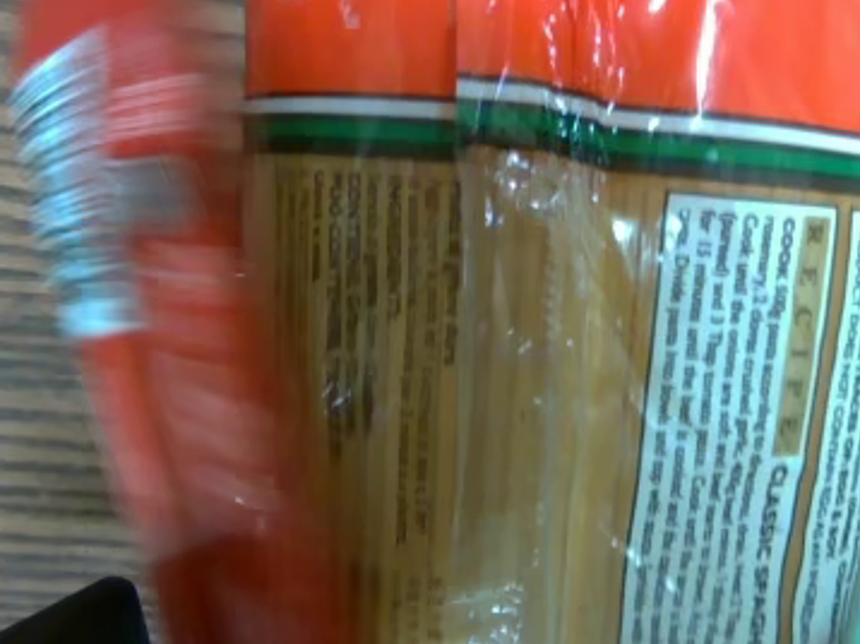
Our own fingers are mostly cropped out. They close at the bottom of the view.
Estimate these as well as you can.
**Question:** Is the red pasta packet leftward or rightward of the gripper?
**Answer:** Left.

